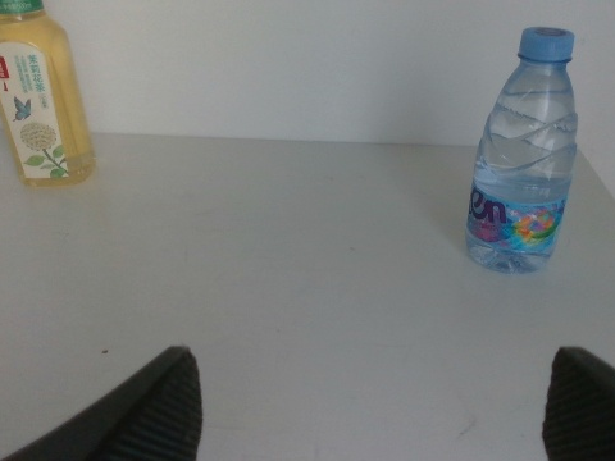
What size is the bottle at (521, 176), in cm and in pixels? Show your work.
Actual span ≈ 16.9 cm
Opposite edges: (504, 272), (549, 28)
Apparent span = √((549 − 504)² + (272 − 28)²) = 248 px
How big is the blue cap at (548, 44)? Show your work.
Actual span ≈ 3.0 cm
Opposite edges: (521, 41), (571, 48)
Apparent span = √((571 − 521)² + (48 − 41)²) = 50 px
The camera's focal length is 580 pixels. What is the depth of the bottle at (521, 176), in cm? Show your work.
Distance from the camera = focal length × actual span / apparent span = 580 × 16.9 / 248 = 39.5 cm
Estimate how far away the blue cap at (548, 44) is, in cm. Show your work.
Distance from the camera = focal length × actual span / apparent span = 580 × 3.0 / 50 = 34.8 cm
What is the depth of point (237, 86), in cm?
61.0
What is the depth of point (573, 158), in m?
0.392
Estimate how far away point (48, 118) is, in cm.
49.5
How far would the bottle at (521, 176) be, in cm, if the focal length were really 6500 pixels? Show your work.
Distance from the camera = focal length × actual span / apparent span = 6500 × 16.9 / 248 = 442.9 cm
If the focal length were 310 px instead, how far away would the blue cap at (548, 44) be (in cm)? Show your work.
Distance from the camera = focal length × actual span / apparent span = 310 × 3.0 / 50 = 18.6 cm
